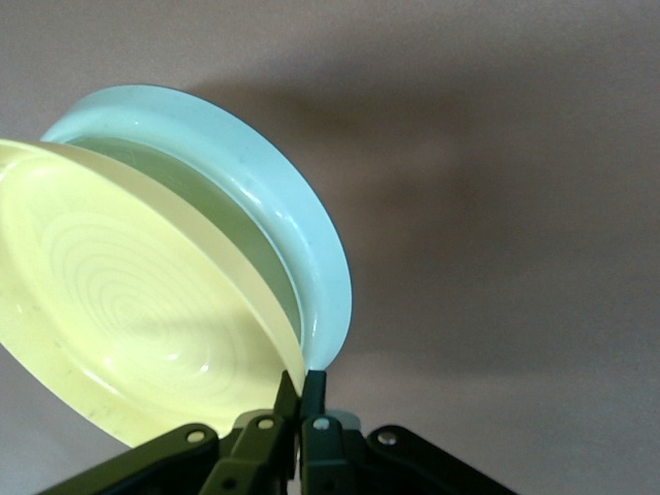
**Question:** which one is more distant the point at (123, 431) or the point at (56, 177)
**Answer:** The point at (123, 431).

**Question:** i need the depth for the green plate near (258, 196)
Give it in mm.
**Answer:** 131 millimetres.

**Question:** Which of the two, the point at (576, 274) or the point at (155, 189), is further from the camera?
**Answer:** The point at (576, 274).

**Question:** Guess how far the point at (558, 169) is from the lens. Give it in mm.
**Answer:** 135 millimetres.

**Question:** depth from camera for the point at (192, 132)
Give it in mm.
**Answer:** 125 millimetres.

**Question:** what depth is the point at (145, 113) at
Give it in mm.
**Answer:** 126 millimetres.

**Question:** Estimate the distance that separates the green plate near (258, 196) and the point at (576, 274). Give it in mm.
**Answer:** 121 millimetres.

